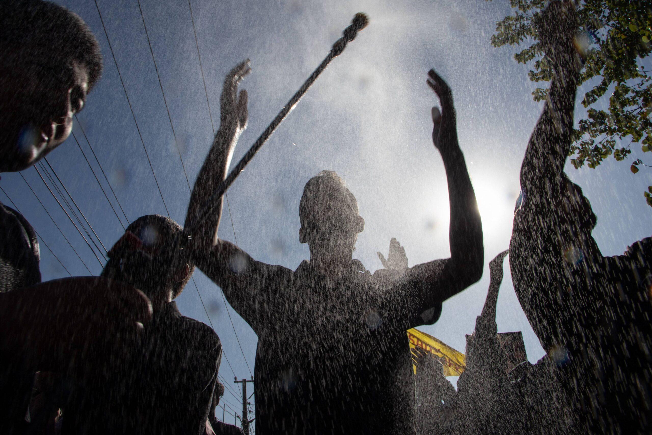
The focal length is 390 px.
Q1. depth from camera for the yellow banner at pixel <438, 352>
Give it in cm.
A1. approximately 197 cm

